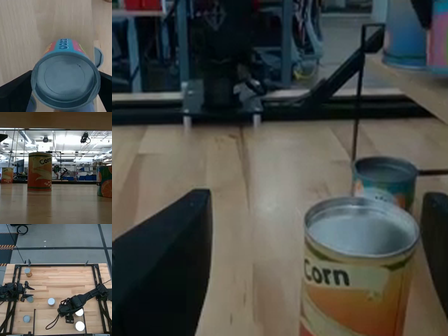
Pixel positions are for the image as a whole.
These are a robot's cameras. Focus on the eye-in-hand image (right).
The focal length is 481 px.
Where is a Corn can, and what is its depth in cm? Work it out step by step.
Location: (357, 294)
Opposite edges: (302, 291), (407, 297)
Apparent span = sqrt((407 - 302)^2 + (297 - 291)^2) = 105 px
Actual span ≈ 6.2 cm
Distance = focal length * actual span / apparent span = 481 * 6.2 / 105 = 28.4 cm
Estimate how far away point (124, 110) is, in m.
0.775
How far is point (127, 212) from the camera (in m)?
0.489
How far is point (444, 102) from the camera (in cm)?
35.6
